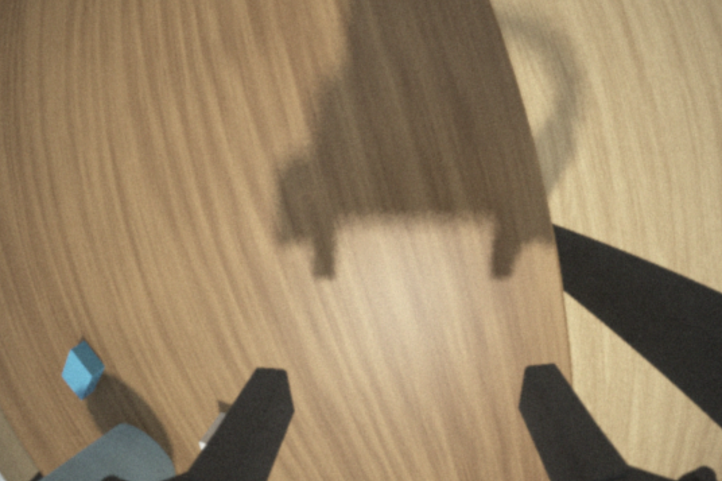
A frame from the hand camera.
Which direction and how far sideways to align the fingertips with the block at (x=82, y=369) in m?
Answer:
left 0.190 m
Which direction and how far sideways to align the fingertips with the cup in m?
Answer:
left 0.171 m
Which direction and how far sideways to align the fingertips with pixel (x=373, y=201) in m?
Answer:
left 0.012 m
